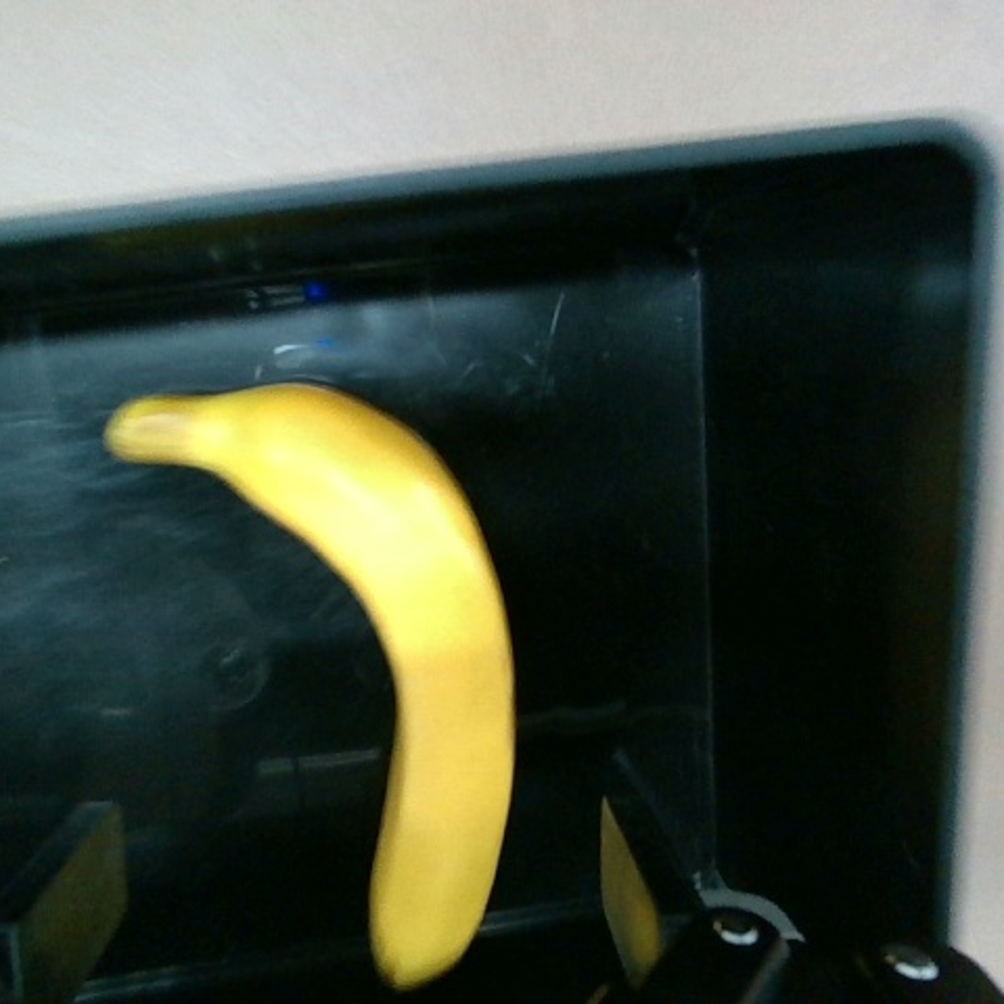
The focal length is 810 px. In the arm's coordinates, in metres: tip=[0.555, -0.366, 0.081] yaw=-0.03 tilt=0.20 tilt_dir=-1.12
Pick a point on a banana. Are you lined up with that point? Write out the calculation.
Banana: pixel (413, 628)
Spot straight below the gripper: (358, 643)
Gap right in the image ≈ 0.013 m
Gap up in the image ≈ 0.019 m
Image right, in the arm's axes = (cos(yaw), sin(yaw)) = (cos(-0.03), sin(-0.03)) = (1.000, -0.030)
Image up, in the arm's axes = (-sin(yaw), cos(yaw)) = (0.030, 1.000)
Move = gap right · image right + gap up · image up = 0.013 · (1.000, -0.030) + 0.019 · (0.030, 1.000) = (0.014, 0.019) m
Goal = tip + move = (0.555, -0.366) + (0.014, 0.019) = (0.569, -0.347) m
Distance to move = √(0.014² + 0.019²) = 0.024 m
Lined up (within 0.02 m)? 0.024 ≥ 0.02, so no
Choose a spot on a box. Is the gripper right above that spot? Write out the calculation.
Box: pixel (831, 526)
Spot straight below the gripper: (358, 643)
Gap right in the image ≈ 0.112 m
Gap up in the image ≈ 0.047 m
Image right, in the arm's axes = (cos(yaw), sin(yaw)) = (cos(-0.03), sin(-0.03)) = (1.000, -0.030)
Image up, in the arm's axes = (-sin(yaw), cos(yaw)) = (0.030, 1.000)
Move = gap right · image right + gap up · image up = 0.112 · (1.000, -0.030) + 0.047 · (0.030, 1.000) = (0.113, 0.044) m
Goal = tip + move = (0.555, -0.366) + (0.113, 0.044) = (0.668, -0.322) m
Distance to move = √(0.113² + 0.044²) = 0.121 m
Lined up (within 0.02 m)? 0.121 ≥ 0.02, so no
